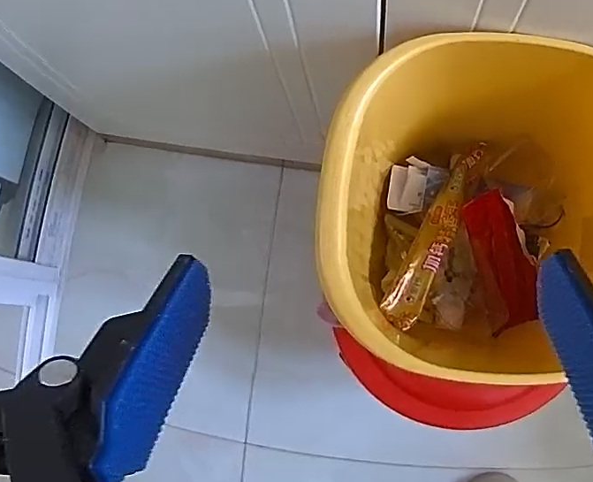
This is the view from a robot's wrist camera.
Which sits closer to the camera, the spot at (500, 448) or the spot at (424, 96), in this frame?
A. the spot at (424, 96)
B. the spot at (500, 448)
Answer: A
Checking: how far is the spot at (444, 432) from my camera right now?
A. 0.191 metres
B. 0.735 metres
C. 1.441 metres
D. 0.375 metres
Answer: B
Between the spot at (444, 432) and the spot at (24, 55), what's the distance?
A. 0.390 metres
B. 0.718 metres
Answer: B
